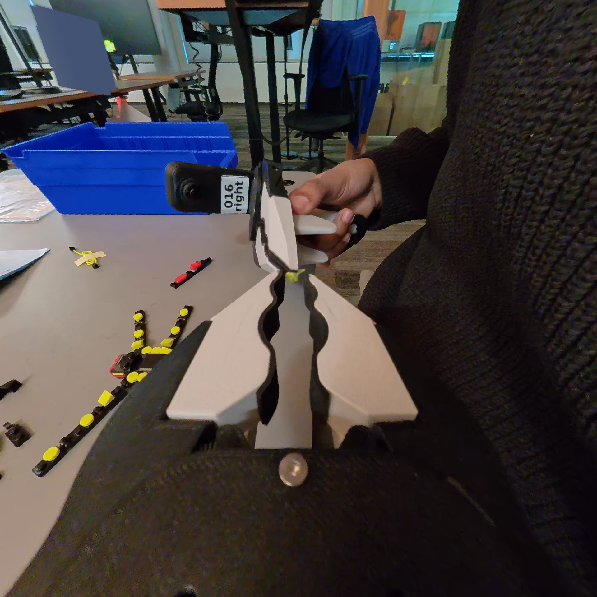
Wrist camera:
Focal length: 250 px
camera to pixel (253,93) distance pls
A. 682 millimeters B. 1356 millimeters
B.
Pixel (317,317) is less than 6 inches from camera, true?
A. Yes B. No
A.
